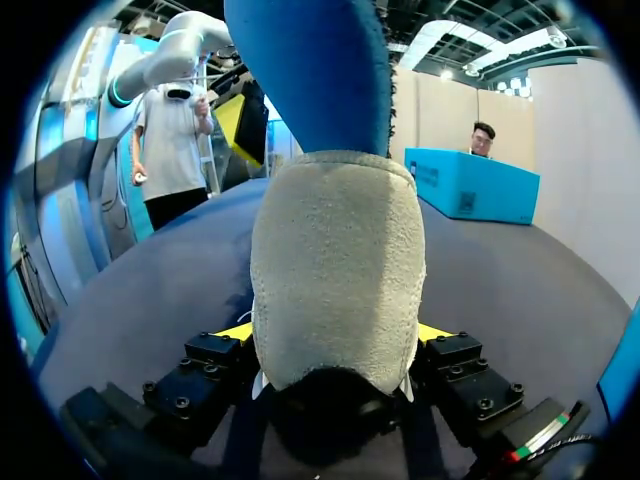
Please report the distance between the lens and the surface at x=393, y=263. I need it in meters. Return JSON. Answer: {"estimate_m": 0.062}
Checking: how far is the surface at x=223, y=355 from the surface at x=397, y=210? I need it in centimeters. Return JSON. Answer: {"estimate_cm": 8.6}
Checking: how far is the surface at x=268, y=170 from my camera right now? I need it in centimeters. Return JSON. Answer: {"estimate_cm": 201.4}
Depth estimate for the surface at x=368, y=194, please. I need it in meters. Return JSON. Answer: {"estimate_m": 0.061}
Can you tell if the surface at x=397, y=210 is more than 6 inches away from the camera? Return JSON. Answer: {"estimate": false}
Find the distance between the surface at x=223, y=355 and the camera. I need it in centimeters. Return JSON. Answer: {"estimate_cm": 7.0}
